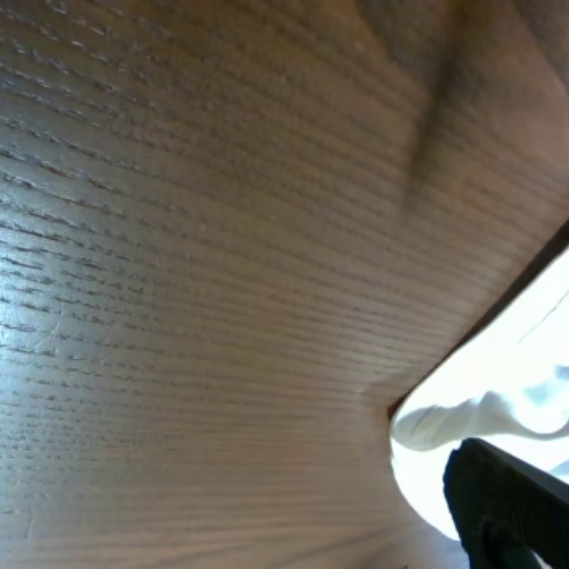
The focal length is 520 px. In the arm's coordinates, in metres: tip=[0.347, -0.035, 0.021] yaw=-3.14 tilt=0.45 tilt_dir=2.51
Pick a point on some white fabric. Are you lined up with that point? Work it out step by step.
White fabric: at (501, 395)
Spot straight below the gripper: (155, 344)
Offset right in the picture ~ 0.120 m
Offset up in the picture ~ -0.059 m
Picture right, in the arm's axes = (cos(yaw), sin(yaw)) = (cos(-3.14), sin(-3.14)) = (-1.000, -0.002)
Picture up, in the arm's axes = (-sin(yaw), cos(yaw)) = (0.002, -1.000)
Move = offset right * picture right + offset up * picture up = 0.120 * (-1.000, -0.002) + (-0.059) * (0.002, -1.000) = (-0.120, 0.059) m
Target = tip + move = (0.347, -0.035) + (-0.120, 0.059) = (0.227, 0.024) m
Length of the move = sqrt((-0.120)**2 + 0.059**2) = 0.134 m
Lined up (within 0.02 m)? 0.134 >= 0.02, so no
